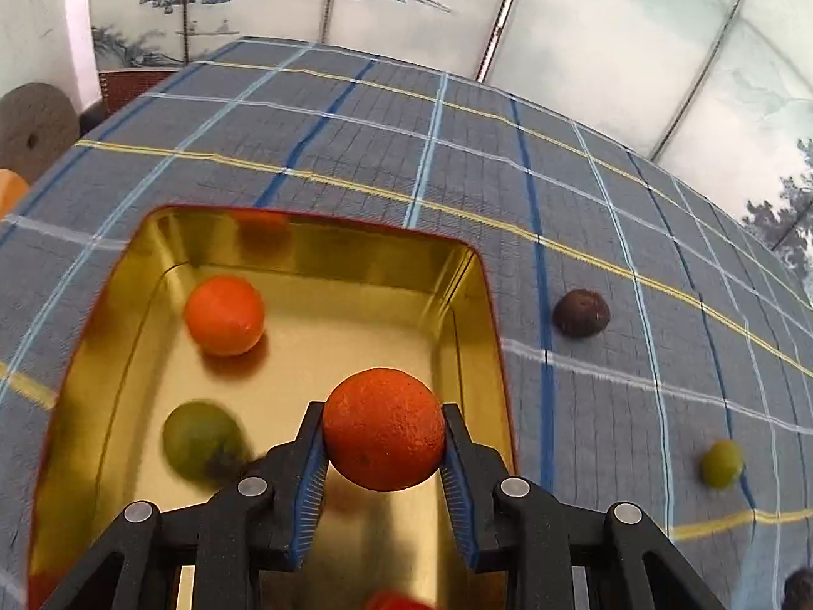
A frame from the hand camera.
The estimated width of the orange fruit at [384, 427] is 3 centimeters.
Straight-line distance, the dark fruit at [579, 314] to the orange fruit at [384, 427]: 18 centimeters.
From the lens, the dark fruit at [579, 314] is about 22 centimeters away.
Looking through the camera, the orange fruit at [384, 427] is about 10 centimeters away.
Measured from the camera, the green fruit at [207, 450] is 13 centimeters away.
